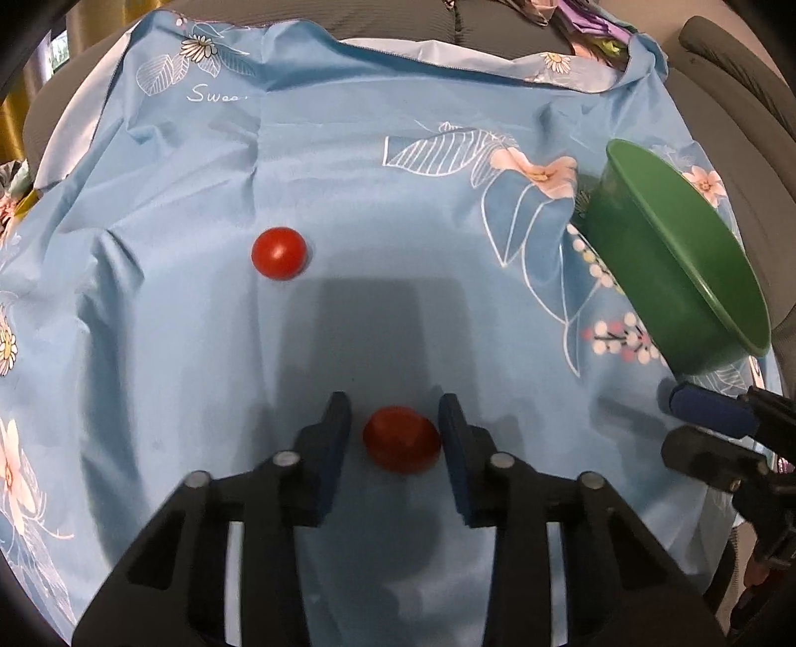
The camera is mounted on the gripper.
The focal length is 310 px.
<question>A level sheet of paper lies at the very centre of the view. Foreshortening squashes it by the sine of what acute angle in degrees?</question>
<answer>61 degrees.</answer>
